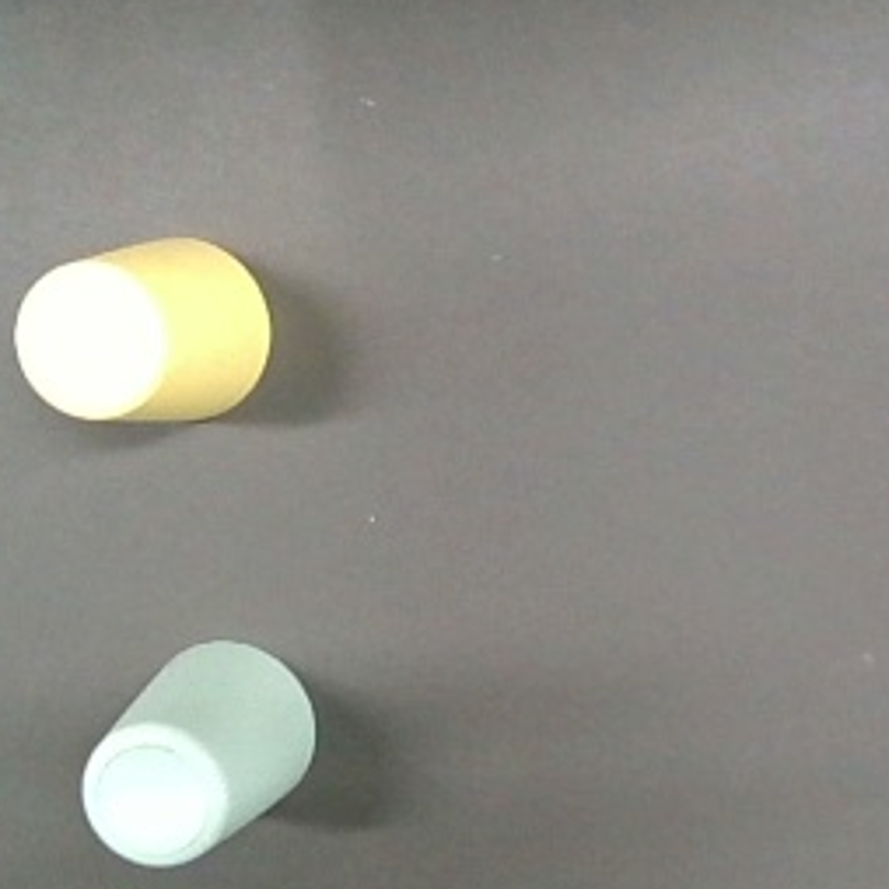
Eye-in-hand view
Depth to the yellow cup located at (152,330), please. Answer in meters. Around 0.48 meters.
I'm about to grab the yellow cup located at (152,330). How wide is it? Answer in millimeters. Around 65 millimeters.
